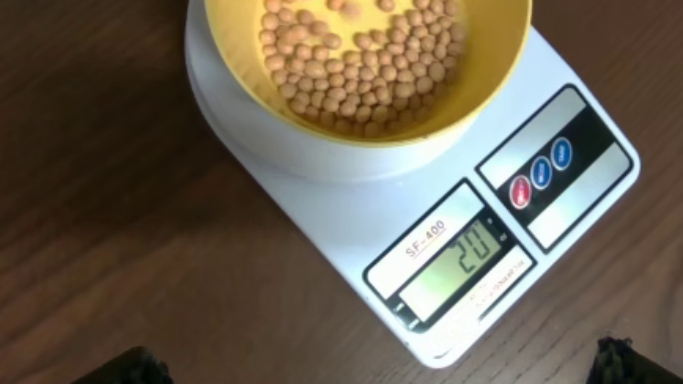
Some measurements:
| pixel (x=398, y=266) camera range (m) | 0.23 |
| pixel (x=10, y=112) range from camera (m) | 0.26 |
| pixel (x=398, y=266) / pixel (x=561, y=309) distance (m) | 0.09 |
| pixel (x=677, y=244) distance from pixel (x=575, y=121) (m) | 0.09 |
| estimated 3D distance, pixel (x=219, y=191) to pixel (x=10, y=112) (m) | 0.11 |
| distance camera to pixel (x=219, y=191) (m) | 0.26 |
